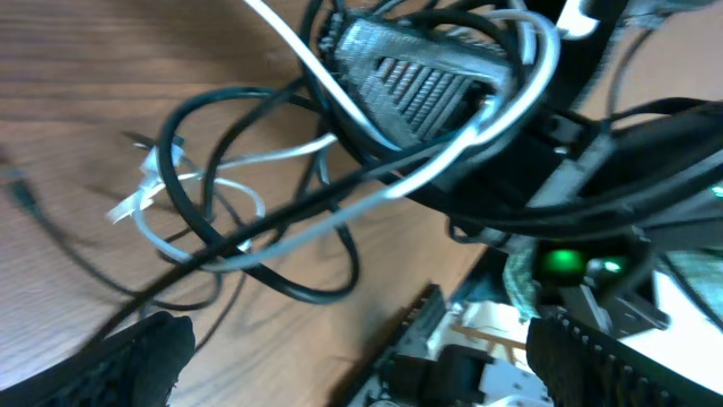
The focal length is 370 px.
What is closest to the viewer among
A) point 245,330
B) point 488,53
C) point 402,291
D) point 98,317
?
point 488,53

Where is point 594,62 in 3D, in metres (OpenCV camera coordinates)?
(0.099, -0.061, 0.157)

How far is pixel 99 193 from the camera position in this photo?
11.75 inches

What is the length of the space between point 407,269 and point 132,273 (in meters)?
0.42

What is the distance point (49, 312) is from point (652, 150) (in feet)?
1.30

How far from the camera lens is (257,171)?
1.376 feet

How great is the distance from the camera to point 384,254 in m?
0.58

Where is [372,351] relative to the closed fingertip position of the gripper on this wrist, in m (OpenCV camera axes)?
(0.013, 0.182, 0.441)

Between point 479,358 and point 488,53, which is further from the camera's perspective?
point 479,358

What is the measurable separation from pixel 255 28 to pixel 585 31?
391mm

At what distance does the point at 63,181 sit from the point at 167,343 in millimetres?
271

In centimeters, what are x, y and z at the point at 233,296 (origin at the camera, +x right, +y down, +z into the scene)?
(-13.5, 9.6, 37.8)

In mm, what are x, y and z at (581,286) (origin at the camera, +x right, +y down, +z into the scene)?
(132, 50, 221)

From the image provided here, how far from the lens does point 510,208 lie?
0.15m

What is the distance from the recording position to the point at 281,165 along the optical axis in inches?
17.65

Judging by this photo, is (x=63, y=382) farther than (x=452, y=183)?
No

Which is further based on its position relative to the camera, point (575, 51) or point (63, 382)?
point (575, 51)

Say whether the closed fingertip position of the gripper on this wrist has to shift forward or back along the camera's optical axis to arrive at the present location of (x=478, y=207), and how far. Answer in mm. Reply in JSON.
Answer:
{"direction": "forward", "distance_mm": 53}

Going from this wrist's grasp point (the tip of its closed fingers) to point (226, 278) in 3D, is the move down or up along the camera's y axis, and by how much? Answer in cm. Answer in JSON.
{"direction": "down", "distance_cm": 4.3}

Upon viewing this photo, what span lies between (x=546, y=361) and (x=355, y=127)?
0.300ft

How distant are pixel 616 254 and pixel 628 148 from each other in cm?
7.0

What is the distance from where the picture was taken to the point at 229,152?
0.40 meters

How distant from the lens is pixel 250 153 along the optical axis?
41.6 cm

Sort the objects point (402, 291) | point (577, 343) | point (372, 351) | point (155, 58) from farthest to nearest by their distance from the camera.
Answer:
point (402, 291), point (372, 351), point (155, 58), point (577, 343)

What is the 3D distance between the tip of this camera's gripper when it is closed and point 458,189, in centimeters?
8.2

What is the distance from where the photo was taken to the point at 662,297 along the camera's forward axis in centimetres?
23.5

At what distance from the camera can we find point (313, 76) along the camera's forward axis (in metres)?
0.12
